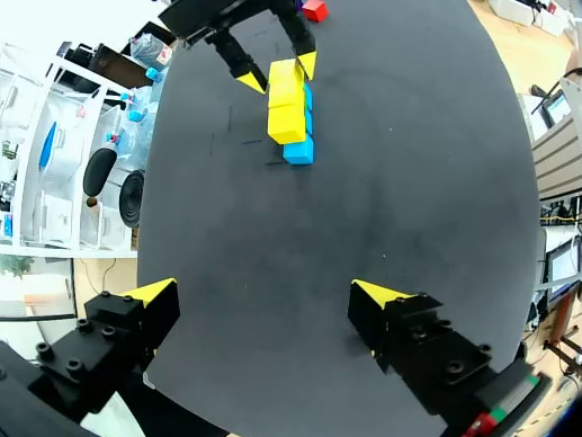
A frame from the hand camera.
The yellow cube at 287,121 width? Give it in centimetres. No need to be exact.

4 centimeters

Which has more distance from the camera: the small red cube at 314,10 or the yellow cube at 287,121?

the small red cube

